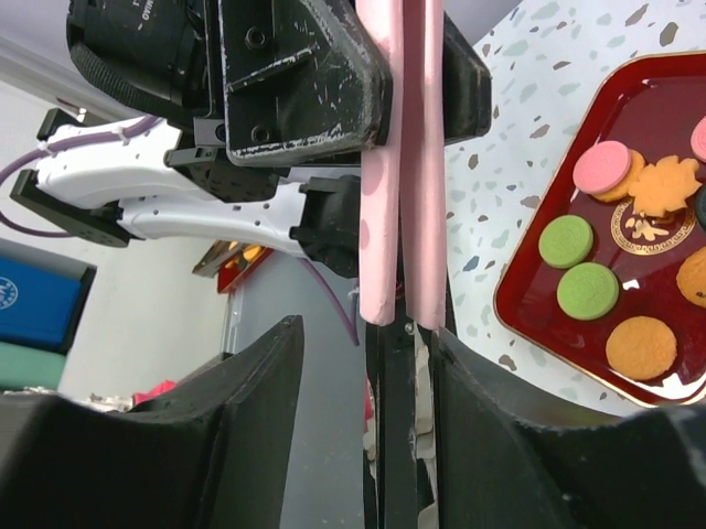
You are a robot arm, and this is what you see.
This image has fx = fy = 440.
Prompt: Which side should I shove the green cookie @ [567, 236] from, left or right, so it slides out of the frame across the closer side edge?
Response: left

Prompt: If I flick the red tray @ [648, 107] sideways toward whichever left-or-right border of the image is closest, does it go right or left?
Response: right

